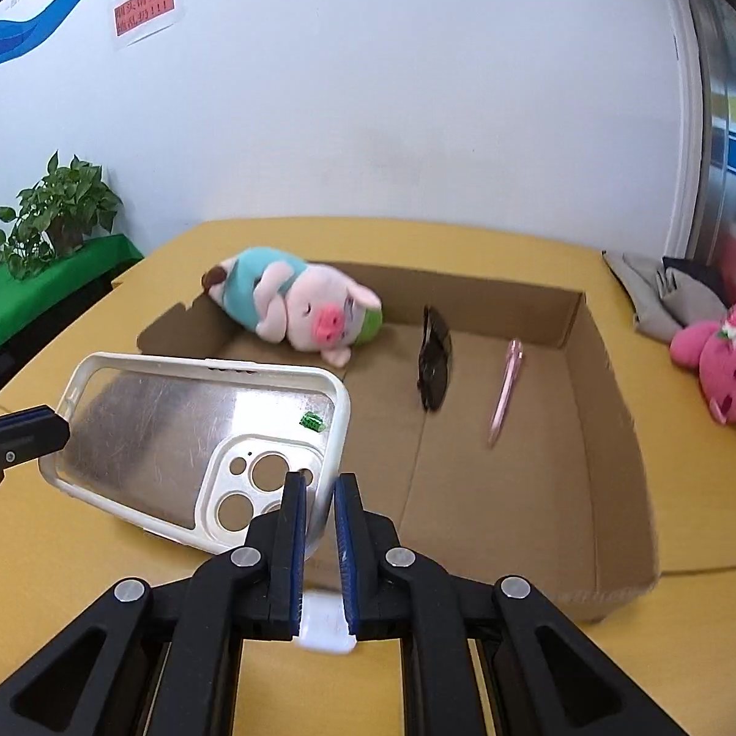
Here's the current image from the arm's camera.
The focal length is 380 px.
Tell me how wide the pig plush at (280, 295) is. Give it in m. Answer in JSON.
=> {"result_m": 0.095}
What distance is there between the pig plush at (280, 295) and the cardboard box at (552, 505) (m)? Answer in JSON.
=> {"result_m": 0.333}
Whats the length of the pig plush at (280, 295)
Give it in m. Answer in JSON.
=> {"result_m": 0.196}
